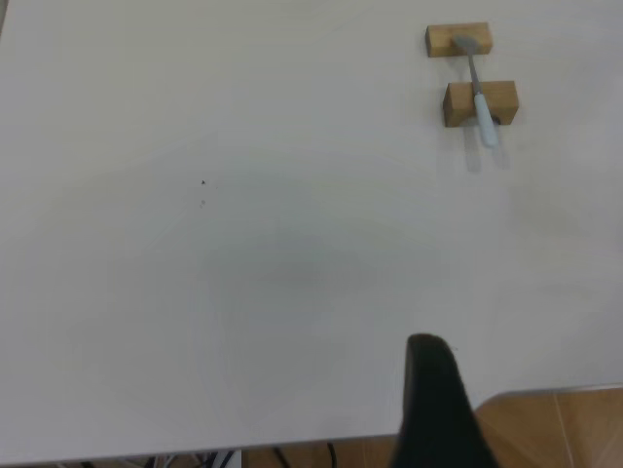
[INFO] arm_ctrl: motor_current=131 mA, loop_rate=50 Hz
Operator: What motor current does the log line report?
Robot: 131 mA
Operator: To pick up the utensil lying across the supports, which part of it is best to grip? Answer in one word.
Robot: Handle
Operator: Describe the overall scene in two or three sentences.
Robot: A mostly bare white tabletop is seen from above, with two wooden blocks near the top right and a small utensil with a pale handle resting across them. A dark, blurry shape, likely part of the gripper, juts in from the bottom edge. Some cables and a brown surface are visible below the table's edge.
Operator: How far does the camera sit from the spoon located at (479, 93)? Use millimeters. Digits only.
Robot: 533
